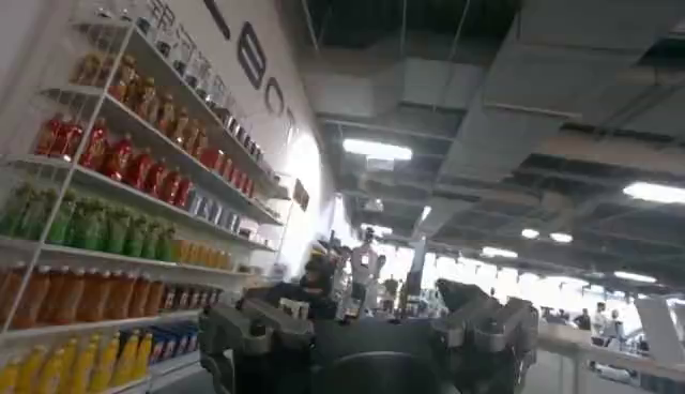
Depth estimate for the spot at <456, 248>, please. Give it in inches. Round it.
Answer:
330
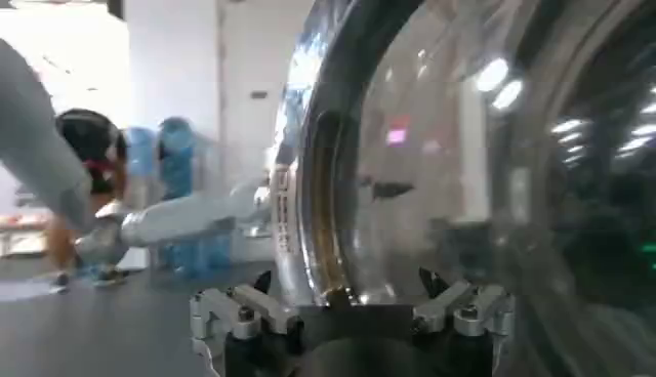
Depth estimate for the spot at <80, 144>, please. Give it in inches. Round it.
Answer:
63
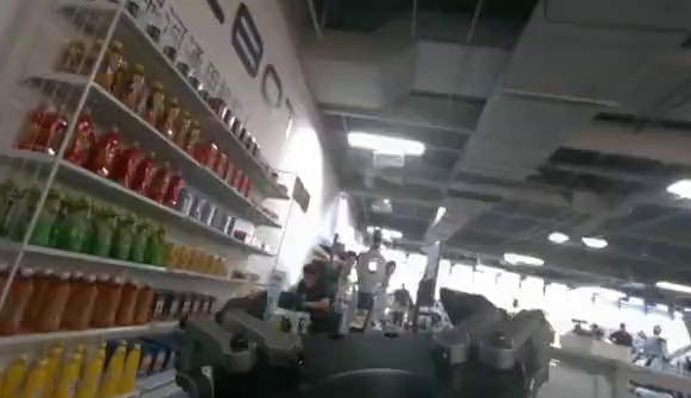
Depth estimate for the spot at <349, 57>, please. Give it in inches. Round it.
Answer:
183
